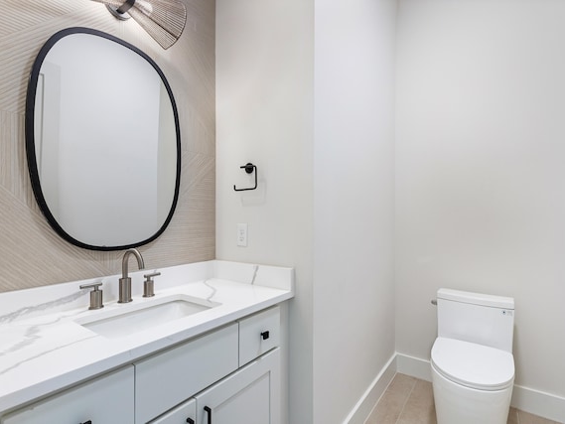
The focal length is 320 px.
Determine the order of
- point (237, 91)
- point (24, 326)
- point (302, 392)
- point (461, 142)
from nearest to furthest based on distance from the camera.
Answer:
1. point (24, 326)
2. point (302, 392)
3. point (237, 91)
4. point (461, 142)

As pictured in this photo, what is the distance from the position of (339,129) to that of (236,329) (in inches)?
41.6

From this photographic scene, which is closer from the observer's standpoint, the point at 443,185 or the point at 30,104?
the point at 30,104

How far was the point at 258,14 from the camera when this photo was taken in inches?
63.1

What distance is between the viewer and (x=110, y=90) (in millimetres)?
1337

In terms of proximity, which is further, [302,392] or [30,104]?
[302,392]

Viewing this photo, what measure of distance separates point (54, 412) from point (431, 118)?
8.08ft

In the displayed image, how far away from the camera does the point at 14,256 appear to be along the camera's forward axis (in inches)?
42.0

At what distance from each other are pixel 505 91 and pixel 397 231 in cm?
113

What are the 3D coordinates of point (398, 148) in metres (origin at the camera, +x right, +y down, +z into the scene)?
(0.87, -0.48, 2.40)

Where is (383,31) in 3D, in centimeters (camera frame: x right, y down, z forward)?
(69, -123, 217)

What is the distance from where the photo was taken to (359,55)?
183 centimetres

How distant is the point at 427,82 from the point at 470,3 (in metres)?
0.54

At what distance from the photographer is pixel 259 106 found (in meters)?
1.59

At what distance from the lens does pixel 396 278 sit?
94.8 inches

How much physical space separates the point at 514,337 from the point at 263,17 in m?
2.38

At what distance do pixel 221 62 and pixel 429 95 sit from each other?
4.83ft

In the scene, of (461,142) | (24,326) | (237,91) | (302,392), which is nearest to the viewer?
(24,326)

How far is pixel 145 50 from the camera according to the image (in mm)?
1467

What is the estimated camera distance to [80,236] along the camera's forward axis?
1234 mm

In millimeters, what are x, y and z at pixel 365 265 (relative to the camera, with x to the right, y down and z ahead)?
(501, 322, 1914)

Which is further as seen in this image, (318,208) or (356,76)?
(356,76)

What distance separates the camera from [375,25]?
2.04m
